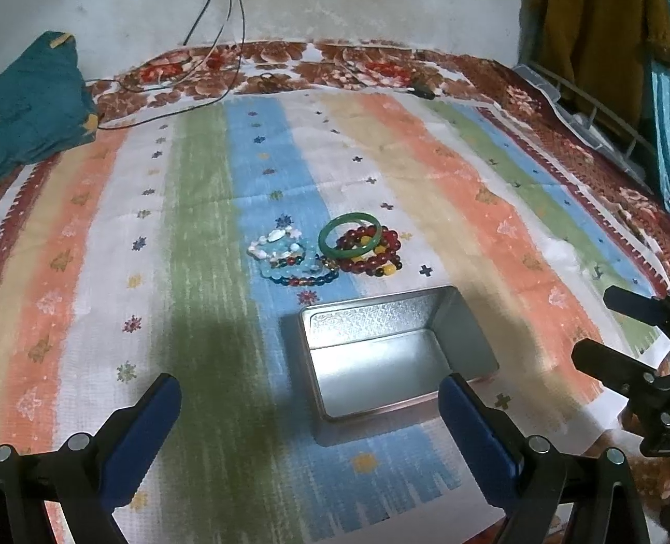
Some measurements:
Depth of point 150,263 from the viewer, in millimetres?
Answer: 325 mm.
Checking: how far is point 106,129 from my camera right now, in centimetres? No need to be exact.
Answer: 55 cm.
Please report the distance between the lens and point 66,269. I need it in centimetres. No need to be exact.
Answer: 30 cm.
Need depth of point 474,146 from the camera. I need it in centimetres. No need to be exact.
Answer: 63 cm.
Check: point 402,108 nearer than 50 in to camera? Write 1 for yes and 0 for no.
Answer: 1
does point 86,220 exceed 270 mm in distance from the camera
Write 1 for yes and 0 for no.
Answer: 1
